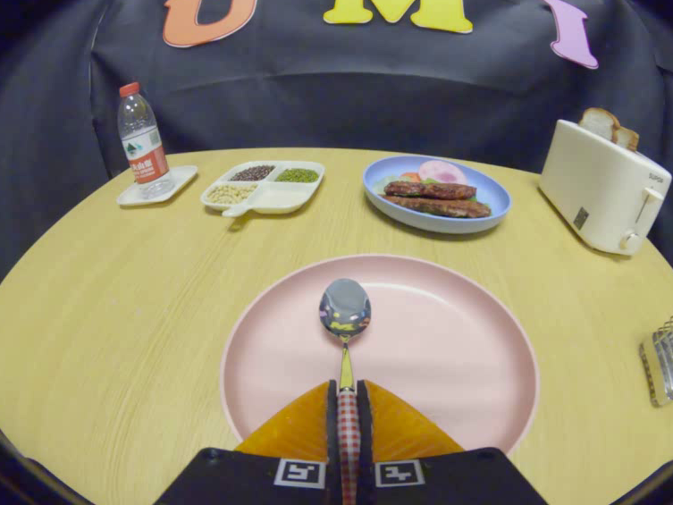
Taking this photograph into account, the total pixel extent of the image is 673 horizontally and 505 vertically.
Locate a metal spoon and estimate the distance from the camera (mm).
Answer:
(345,308), 188 mm

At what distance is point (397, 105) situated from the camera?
22.98 inches

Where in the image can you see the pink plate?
(456, 335)

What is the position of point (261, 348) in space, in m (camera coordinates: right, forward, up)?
(-0.053, 0.185, -0.075)

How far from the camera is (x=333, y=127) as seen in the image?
25.05 inches

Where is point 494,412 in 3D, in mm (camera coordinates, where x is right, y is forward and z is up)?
(100, 137, -119)

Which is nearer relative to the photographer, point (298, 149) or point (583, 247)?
point (583, 247)

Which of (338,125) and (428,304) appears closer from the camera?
(428,304)

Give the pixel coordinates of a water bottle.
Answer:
(143, 143)

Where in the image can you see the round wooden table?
(116, 335)

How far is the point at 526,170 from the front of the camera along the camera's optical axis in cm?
63.3

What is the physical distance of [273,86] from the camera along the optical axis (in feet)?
1.884

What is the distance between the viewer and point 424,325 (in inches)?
8.13

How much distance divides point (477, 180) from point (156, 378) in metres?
0.502

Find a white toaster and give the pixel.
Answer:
[603, 188]

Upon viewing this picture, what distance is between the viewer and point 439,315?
0.696ft

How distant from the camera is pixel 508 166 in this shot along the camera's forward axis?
63.7 cm

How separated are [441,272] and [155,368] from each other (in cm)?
25.4

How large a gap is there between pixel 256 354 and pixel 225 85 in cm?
72.2

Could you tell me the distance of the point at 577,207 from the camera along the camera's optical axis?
307 mm

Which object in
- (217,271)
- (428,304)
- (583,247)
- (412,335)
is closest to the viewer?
(412,335)

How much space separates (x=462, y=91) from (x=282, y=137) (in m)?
0.461
